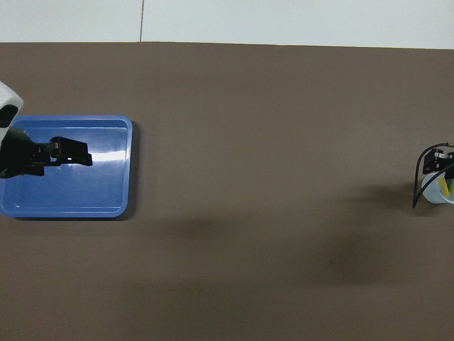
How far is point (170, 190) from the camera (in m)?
0.872
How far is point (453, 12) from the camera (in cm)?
96.5
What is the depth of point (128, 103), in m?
0.898
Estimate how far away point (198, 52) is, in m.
0.927
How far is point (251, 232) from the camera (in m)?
0.860
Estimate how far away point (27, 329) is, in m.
0.815
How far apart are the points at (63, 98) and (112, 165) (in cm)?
24.1
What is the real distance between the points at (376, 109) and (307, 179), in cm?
27.8
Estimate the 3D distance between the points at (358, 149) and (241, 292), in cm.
49.0
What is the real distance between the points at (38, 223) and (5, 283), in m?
0.163
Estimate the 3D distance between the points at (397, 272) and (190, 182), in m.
0.598
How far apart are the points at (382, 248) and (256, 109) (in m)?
0.505
